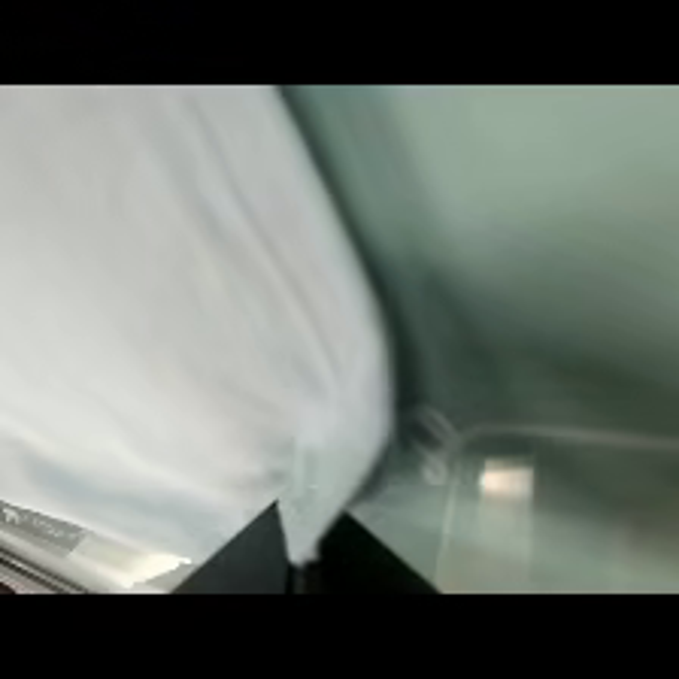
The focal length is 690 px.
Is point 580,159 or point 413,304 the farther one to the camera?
point 413,304

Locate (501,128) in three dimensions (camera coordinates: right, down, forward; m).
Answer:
(0.028, -0.034, 0.095)

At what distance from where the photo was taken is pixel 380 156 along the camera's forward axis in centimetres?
10.9

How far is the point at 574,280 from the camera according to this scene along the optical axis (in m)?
0.106

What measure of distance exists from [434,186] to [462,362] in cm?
3.8

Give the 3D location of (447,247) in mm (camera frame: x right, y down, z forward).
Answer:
(25, -21, 115)

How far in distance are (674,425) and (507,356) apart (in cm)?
2.9

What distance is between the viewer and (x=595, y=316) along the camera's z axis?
109mm

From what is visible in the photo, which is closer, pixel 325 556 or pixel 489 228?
pixel 489 228

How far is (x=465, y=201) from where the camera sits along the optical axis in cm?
10.6

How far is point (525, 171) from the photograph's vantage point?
0.318 feet

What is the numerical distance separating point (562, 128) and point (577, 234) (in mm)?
16

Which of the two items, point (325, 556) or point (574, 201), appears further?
point (325, 556)

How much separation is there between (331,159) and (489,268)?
0.103ft

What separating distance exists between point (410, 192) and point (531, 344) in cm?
3.4

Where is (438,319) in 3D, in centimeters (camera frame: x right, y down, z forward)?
(2.6, -1.1, 12.8)

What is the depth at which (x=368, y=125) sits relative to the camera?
106 mm

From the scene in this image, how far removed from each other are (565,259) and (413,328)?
1.39 inches

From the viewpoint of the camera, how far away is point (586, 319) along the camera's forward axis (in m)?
0.110

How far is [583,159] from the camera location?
9.1 cm

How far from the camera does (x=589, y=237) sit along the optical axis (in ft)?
0.325
